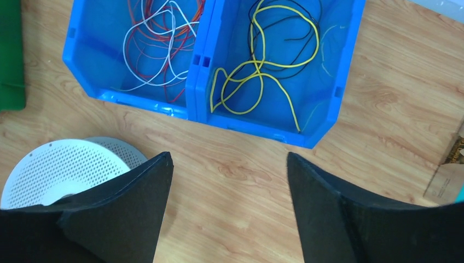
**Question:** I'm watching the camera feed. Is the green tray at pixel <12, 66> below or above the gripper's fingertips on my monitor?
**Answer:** above

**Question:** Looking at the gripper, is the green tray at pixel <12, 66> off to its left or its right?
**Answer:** left

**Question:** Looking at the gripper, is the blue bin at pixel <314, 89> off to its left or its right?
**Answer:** right

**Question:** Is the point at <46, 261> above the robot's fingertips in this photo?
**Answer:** no

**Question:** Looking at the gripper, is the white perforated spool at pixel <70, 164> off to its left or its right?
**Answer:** left

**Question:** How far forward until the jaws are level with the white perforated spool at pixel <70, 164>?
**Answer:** 3.1 in

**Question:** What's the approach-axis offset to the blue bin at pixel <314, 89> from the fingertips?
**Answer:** 6.2 in

